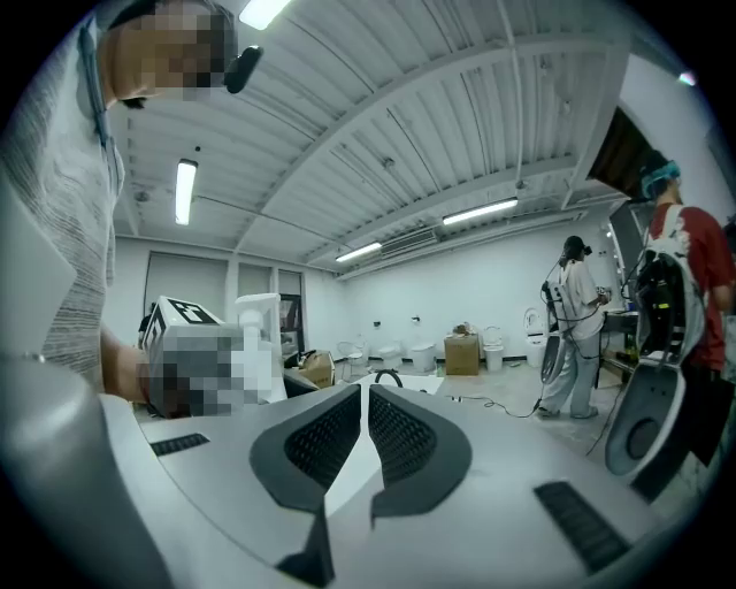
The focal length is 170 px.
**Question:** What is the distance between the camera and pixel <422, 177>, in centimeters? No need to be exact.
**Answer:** 201 centimeters

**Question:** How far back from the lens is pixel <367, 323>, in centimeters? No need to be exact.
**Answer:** 492 centimeters

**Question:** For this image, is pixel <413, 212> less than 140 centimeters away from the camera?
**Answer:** no

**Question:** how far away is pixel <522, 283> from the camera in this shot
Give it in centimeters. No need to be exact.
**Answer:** 268 centimeters

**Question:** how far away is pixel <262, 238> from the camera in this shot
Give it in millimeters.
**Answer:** 3088 millimeters

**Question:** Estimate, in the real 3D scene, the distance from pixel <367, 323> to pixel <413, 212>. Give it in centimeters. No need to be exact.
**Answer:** 323 centimeters

